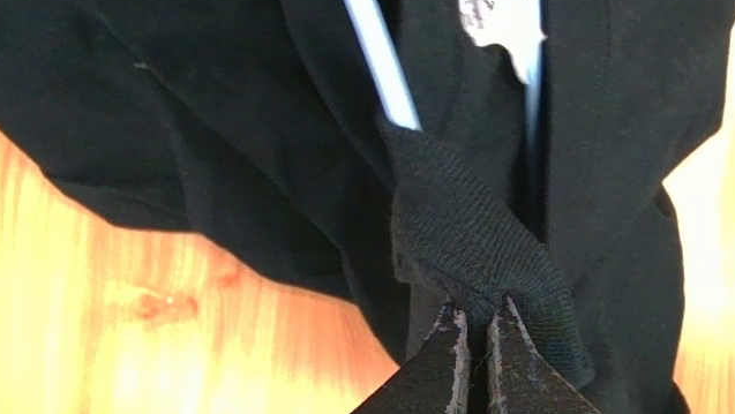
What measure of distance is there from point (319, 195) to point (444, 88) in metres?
0.097

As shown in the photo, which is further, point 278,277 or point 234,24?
point 278,277

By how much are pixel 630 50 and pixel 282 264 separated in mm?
165

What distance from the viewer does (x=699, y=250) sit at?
327 millimetres

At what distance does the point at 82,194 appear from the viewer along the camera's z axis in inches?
12.60

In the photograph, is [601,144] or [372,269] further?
[372,269]

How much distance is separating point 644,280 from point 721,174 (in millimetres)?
65

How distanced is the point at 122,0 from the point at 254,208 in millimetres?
88

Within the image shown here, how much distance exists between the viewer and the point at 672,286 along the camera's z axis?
313 mm

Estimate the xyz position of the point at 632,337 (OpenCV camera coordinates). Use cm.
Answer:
(11.4, 5.6, 30.8)

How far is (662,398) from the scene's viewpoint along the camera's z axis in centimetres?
31.5

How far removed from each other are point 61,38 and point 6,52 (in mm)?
20

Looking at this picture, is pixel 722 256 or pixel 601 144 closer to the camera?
pixel 601 144

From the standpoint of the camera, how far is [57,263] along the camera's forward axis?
34.1 cm

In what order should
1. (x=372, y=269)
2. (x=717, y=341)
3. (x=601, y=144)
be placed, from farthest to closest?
1. (x=717, y=341)
2. (x=372, y=269)
3. (x=601, y=144)

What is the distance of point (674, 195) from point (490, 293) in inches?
8.92

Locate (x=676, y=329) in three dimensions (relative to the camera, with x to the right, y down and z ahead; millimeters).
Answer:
(137, 54, 315)

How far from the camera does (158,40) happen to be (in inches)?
11.06

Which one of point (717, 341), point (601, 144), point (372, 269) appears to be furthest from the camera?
point (717, 341)

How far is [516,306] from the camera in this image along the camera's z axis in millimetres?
133

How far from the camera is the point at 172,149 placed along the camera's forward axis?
304 millimetres

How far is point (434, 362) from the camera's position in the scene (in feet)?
0.350

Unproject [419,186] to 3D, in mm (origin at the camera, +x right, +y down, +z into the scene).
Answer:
(10, -4, 135)
